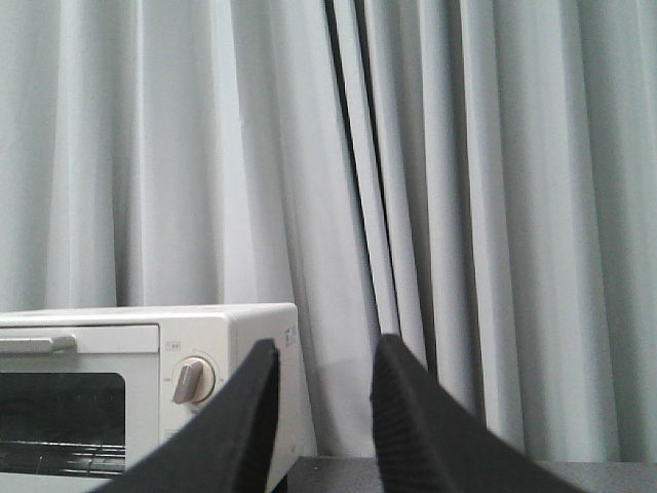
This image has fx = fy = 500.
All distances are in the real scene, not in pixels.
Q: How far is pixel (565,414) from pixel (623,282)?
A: approximately 19.6 centimeters
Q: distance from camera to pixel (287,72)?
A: approximately 80.2 centimeters
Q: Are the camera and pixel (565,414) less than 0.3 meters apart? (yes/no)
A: no
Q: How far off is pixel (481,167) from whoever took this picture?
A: approximately 69.9 centimeters
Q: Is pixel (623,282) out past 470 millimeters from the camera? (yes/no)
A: yes
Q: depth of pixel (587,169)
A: approximately 69.5 centimeters
